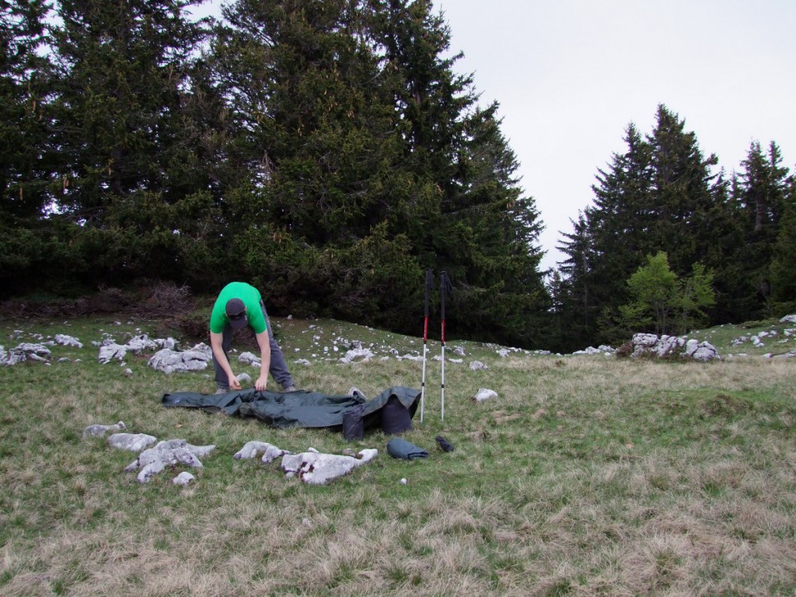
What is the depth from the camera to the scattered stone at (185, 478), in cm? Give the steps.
Opposite edges: (172, 479), (195, 479)
True span parallel to the image plane ≈ 19.5 cm
Apparent span = 195 − 172 = 23 px
Focal length ≈ 500 px
Distance from the camera = focal length × true span ÷ apparent span = 500 × 19.5 ÷ 23 = 423.9 cm
